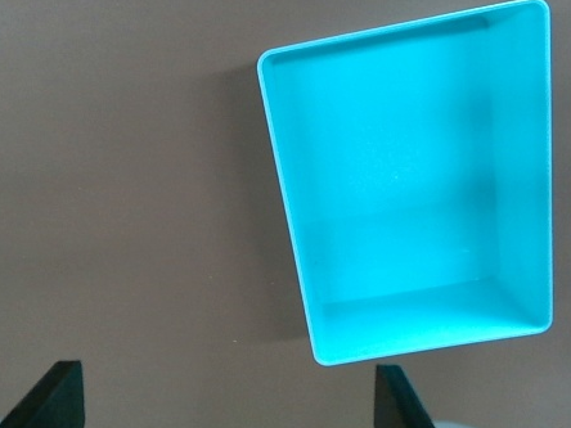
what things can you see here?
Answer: a blue bin, two dark gripper fingers, a grey-brown surface and a sliver of something pale at the bottom edge.
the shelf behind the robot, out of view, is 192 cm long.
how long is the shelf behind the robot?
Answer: 192 cm
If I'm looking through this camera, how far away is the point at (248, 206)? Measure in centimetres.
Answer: 56.2
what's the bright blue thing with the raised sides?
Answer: it's an empty open bin, like a plastic tray.
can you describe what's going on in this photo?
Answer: an empty bright blue bin sits on a plain grey-brown surface, seen from above. two dark gripper fingers poke in at the bottom edge, and a bit of something pale shows near the bottom right.
